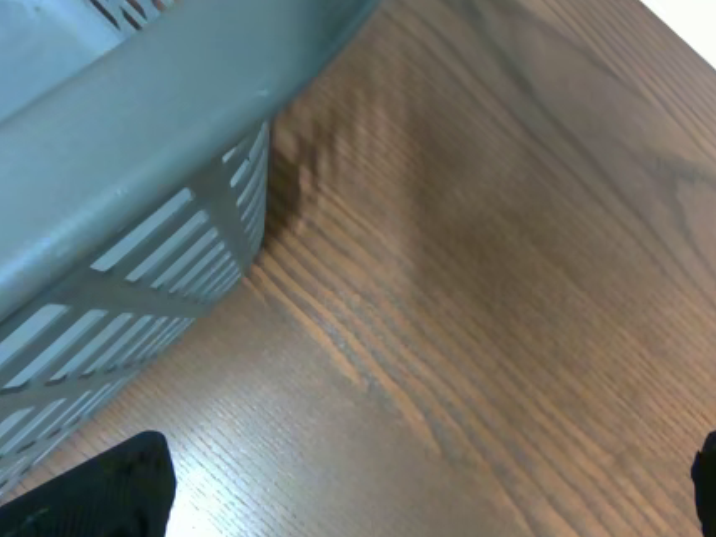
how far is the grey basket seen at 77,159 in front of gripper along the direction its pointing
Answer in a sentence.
The gripper's remaining advance to be level with the grey basket seen at 77,159 is 0.008 m.

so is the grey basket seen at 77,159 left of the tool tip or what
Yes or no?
Yes.

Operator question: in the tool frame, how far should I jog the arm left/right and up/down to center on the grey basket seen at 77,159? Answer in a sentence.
The alignment correction needed for the grey basket seen at 77,159 in gripper coordinates is 0.051 m to the left and 0.052 m up.

